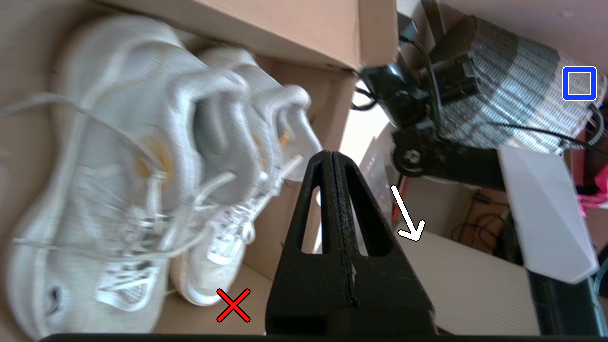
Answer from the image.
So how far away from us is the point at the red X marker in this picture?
roughly 31.4 cm
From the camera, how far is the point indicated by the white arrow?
roughly 84.3 cm
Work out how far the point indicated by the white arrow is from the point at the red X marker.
roughly 65.6 cm
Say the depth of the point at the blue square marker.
roughly 76.4 cm
